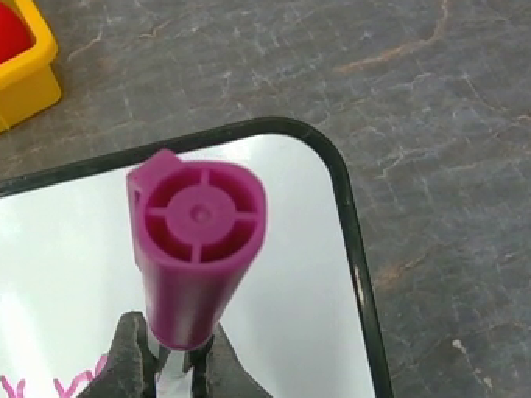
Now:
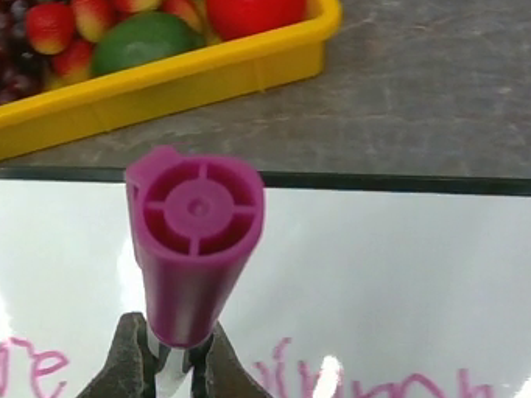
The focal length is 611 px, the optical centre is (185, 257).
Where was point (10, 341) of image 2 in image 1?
out of view
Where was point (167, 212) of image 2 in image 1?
moved
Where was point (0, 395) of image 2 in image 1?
out of view
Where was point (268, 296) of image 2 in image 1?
out of view
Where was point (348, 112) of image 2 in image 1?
[94, 128]
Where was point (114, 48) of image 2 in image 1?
out of view
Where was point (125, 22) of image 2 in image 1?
out of view
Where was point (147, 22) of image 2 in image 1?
out of view
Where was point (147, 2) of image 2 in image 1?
out of view
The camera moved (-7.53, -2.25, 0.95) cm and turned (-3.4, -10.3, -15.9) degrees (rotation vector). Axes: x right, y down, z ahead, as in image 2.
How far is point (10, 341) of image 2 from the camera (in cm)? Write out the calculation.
Match in image 1: out of view, so can't triangulate
Depth ≈ 25.7 cm
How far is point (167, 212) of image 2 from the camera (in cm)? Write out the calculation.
Match in image 1: it moved, so can't triangulate
Depth ≈ 6.4 cm
